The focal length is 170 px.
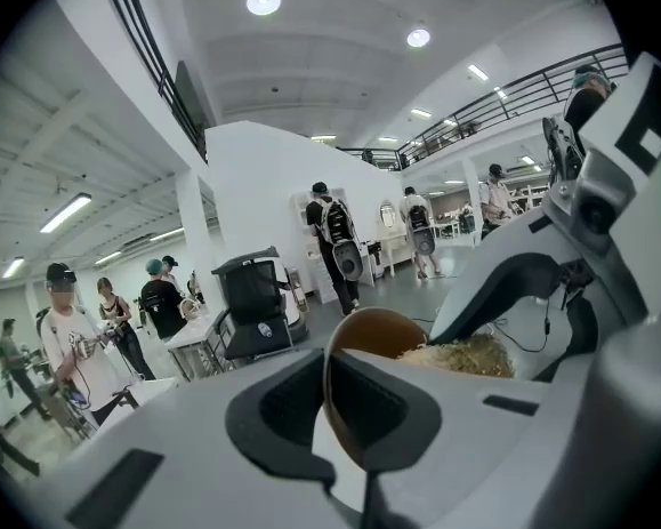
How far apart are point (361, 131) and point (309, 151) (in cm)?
505.2

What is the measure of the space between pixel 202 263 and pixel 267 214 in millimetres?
1455

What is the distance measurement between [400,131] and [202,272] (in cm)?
808.3

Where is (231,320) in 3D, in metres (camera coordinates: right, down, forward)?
(-1.266, 0.714, 1.946)

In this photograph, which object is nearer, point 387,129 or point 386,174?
point 386,174

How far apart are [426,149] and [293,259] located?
571.7 cm

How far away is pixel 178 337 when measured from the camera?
1.281m

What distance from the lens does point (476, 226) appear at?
3.854 metres

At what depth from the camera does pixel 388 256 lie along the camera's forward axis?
11.038ft

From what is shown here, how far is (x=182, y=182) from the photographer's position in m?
1.605

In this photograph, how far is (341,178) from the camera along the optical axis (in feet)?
10.835

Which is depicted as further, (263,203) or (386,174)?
(386,174)

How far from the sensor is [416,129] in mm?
5204

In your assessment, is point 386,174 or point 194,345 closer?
point 194,345

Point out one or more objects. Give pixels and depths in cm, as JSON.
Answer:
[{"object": "brown bowl", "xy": [387, 330], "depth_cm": 13.3}]

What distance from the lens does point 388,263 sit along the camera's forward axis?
11.400 ft

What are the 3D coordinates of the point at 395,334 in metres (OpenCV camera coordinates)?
(0.055, 0.058, 0.133)

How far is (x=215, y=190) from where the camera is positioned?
2.496 m
